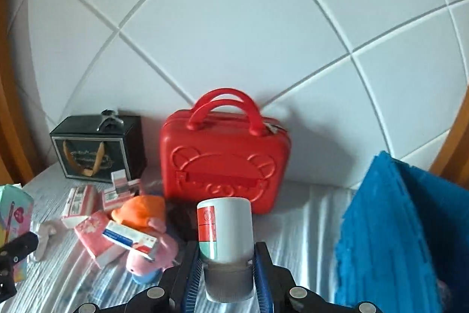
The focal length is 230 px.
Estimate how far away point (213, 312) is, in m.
0.413
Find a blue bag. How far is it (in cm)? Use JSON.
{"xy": [400, 239], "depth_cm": 24.1}
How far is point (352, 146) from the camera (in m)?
0.620
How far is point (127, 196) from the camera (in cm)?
55.3
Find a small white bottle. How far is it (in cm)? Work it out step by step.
Location: (226, 231)
Endpoints: (200, 252), (253, 248)
Span in the image = sqrt((253 - 200)**2 + (252 - 248)**2) = 53 px
Physical span ~ 2.7 cm
Depth = focal length * physical span / span in the image = 230 * 2.7 / 53 = 11.7 cm
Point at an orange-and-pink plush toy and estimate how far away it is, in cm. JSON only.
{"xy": [144, 216], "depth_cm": 47.2}
